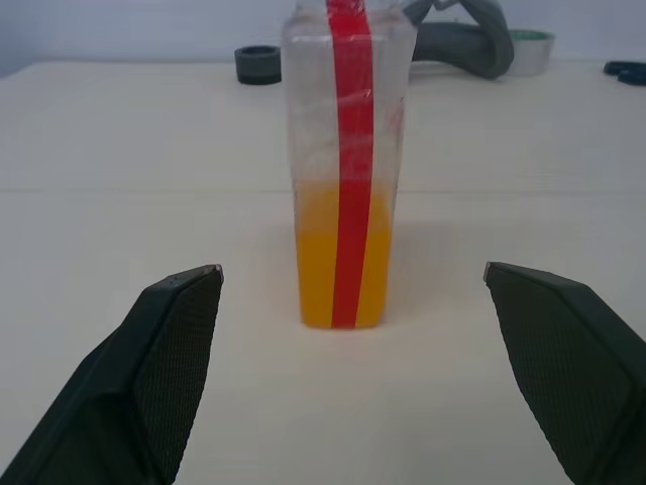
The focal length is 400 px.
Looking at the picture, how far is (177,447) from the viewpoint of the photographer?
7.1cm

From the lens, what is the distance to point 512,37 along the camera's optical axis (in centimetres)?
51.1

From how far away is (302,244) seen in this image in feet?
0.546

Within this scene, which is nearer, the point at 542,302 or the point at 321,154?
the point at 542,302

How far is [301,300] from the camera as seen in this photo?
183mm

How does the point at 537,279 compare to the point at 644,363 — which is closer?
the point at 644,363

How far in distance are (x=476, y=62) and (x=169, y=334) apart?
54.0 cm

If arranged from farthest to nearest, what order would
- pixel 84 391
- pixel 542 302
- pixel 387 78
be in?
1. pixel 387 78
2. pixel 542 302
3. pixel 84 391

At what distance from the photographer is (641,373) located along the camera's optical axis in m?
0.058

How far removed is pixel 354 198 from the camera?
0.510 ft

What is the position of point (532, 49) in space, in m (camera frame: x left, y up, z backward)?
(-0.265, 0.248, -0.497)

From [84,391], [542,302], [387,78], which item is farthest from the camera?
[387,78]

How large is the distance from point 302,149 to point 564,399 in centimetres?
11.1

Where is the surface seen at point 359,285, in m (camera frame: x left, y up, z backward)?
(-0.016, -0.018, -0.174)

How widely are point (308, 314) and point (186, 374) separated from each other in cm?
11.0

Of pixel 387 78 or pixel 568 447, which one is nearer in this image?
pixel 568 447

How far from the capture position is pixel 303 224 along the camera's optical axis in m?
0.162

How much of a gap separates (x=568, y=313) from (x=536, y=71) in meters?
0.550

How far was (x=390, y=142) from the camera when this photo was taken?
0.482 ft

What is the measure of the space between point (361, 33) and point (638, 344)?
11.3 centimetres

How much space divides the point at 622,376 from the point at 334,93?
0.113 metres

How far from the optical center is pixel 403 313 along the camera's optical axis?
0.189 metres

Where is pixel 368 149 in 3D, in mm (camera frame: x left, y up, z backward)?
(-17, 35, -147)
